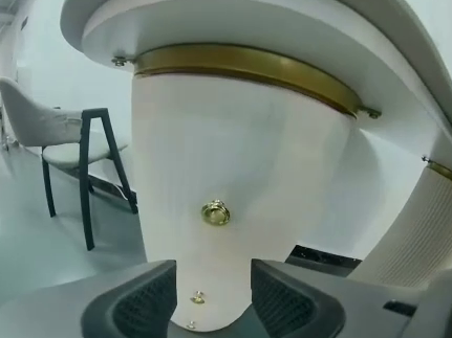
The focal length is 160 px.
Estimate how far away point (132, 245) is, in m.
0.75
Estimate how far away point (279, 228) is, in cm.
16.9
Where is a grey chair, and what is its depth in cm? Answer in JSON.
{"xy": [72, 154], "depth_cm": 52.3}
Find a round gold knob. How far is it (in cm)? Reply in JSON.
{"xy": [216, 215], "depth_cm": 16.2}
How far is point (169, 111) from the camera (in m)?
0.14
